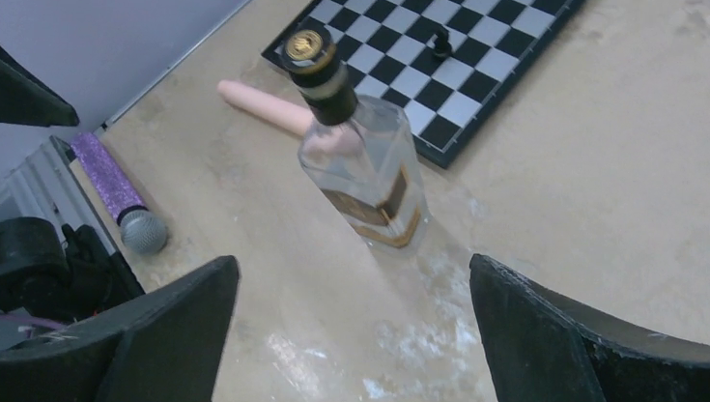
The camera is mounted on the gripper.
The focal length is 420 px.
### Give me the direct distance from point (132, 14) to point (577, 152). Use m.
0.629

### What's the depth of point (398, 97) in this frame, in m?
0.502

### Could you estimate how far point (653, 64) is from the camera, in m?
0.459

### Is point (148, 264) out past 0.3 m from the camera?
yep

